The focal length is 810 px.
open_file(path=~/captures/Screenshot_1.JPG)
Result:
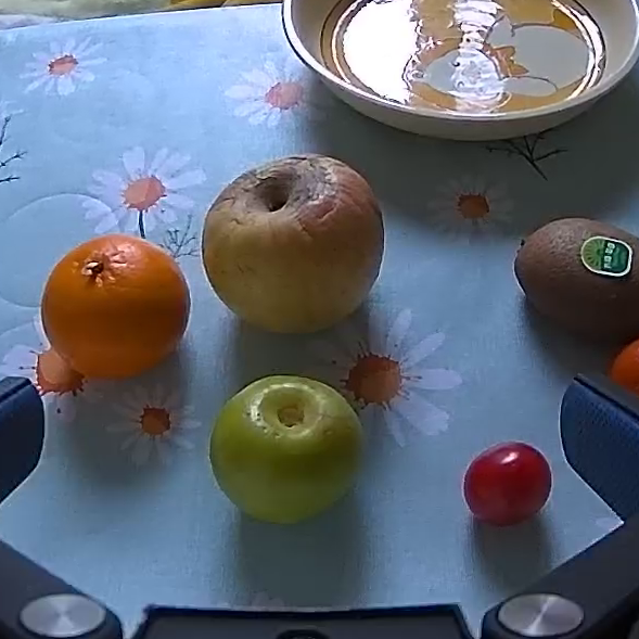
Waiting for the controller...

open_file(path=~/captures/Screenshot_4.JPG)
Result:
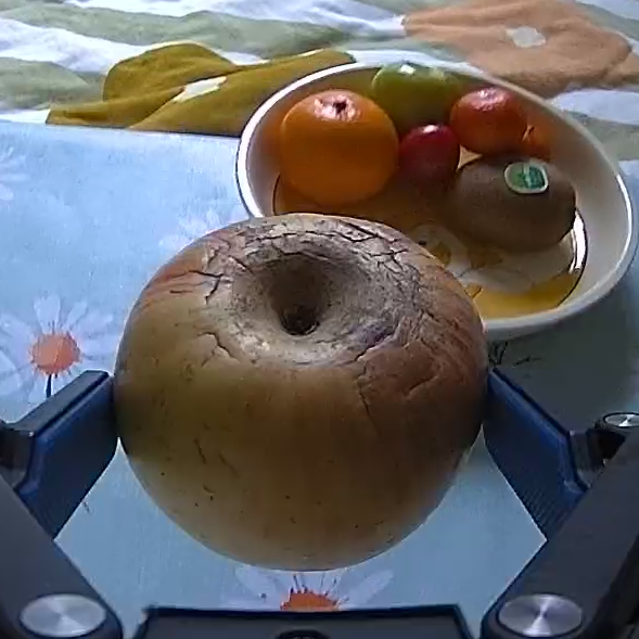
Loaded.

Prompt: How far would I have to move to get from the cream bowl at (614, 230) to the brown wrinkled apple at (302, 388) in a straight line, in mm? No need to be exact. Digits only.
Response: 303

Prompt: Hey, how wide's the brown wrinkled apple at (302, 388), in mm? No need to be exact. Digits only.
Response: 64

